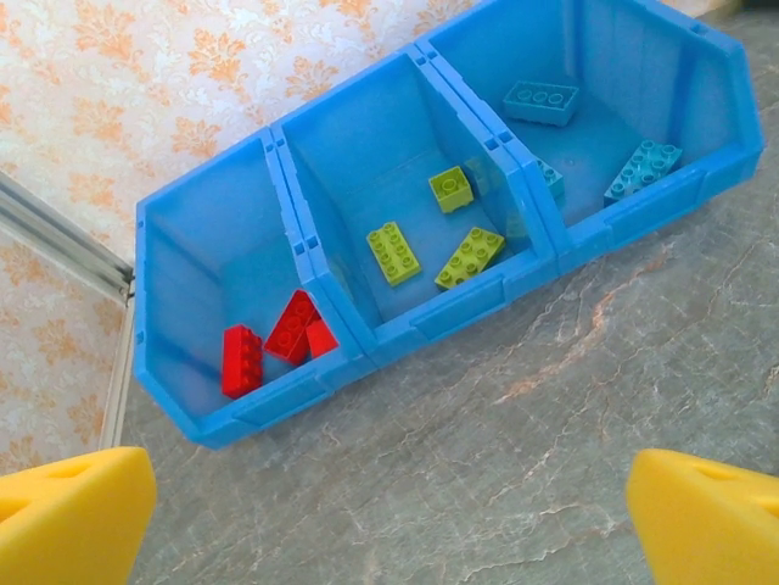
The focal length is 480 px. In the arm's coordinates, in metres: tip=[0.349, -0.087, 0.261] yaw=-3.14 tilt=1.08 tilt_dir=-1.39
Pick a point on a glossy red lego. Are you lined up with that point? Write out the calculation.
Glossy red lego: pixel (241, 358)
Going straight down, the gripper lands at: (528, 570)
Error right in the image ≈ -0.215 m
Error up in the image ≈ 0.163 m
Image right, in the arm's axes = (cos(yaw), sin(yaw)) = (cos(-3.14), sin(-3.14)) = (-1.000, -0.002)
Image up, in the arm's axes = (-sin(yaw), cos(yaw)) = (0.002, -1.000)
Move = error right * image right + error up * image up = -0.215 * (-1.000, -0.002) + 0.163 * (0.002, -1.000) = (0.215, -0.163) m
Goal = tip + move = (0.349, -0.087) + (0.215, -0.163) = (0.564, -0.250) m
Length of the move = sqrt(0.215^2 + (-0.163)^2) = 0.270 m
Lined up (within 0.02 m)? 0.270 >= 0.02, so no
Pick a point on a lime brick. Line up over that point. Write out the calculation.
Lime brick: pixel (396, 258)
Going straight down, the gripper lands at: (528, 570)
Error right in the image ≈ -0.076 m
Error up in the image ≈ 0.248 m
Image right, in the arm's axes = (cos(yaw), sin(yaw)) = (cos(-3.14), sin(-3.14)) = (-1.000, -0.002)
Image up, in the arm's axes = (-sin(yaw), cos(yaw)) = (0.002, -1.000)
Move = error right * image right + error up * image up = -0.076 * (-1.000, -0.002) + 0.248 * (0.002, -1.000) = (0.076, -0.248) m
Goal = tip + move = (0.349, -0.087) + (0.076, -0.248) = (0.425, -0.335) m
Length of the move = sqrt(0.076^2 + (-0.248)^2) = 0.259 m
Lined up before the move (within 0.02 m)? 0.259 >= 0.02, so no
